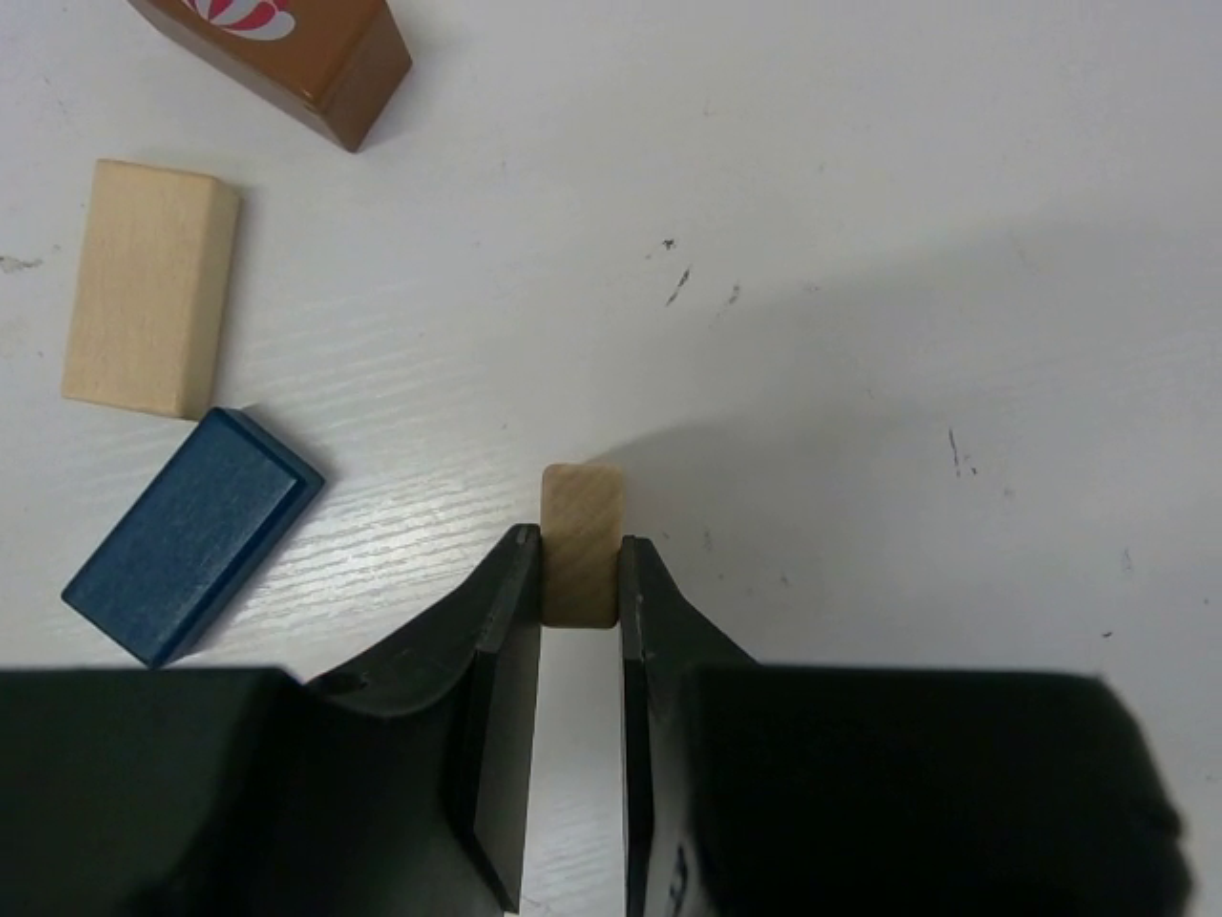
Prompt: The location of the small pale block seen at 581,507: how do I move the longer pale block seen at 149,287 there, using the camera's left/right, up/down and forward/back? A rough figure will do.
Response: Right: 11 centimetres, down: 5 centimetres, back: 4 centimetres

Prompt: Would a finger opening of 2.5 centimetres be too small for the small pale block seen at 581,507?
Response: No

